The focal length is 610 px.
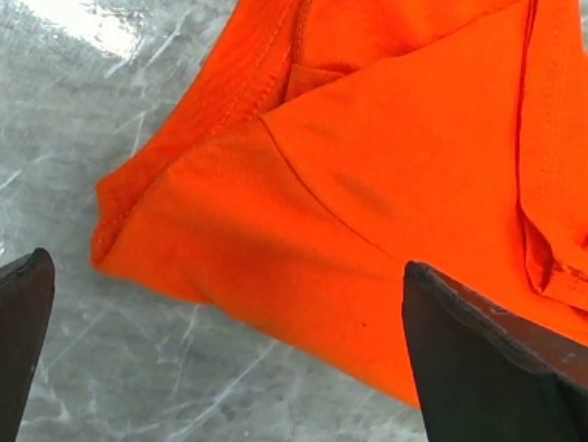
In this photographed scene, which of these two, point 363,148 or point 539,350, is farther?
point 363,148

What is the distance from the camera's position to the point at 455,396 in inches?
4.54

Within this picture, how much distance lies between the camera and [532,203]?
284 mm

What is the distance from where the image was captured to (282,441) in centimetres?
28.5

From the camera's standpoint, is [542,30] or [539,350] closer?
[539,350]

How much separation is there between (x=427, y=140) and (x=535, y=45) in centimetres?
7.3

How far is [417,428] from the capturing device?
0.310 meters

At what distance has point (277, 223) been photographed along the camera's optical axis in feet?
0.798

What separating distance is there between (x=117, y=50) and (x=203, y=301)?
0.343 ft

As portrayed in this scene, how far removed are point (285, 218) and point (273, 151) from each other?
3.0cm

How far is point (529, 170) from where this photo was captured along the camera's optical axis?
283 millimetres

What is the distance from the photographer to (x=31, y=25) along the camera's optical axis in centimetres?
21.6

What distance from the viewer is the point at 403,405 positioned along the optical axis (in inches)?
11.99

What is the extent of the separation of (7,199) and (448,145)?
0.181 meters

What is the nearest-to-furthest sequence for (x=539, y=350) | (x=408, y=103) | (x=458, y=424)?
1. (x=539, y=350)
2. (x=458, y=424)
3. (x=408, y=103)

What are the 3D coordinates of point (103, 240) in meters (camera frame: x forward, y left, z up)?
(0.224, 0.071, -0.007)

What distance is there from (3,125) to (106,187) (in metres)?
0.044

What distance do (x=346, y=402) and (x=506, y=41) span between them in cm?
18.0

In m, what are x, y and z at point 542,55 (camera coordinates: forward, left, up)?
(0.280, -0.112, 0.075)

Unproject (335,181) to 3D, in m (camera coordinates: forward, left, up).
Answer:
(0.246, -0.016, 0.016)

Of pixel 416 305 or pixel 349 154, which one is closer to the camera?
pixel 416 305

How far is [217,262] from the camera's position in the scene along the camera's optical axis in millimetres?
239

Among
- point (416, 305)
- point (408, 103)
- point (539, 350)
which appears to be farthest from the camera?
point (408, 103)
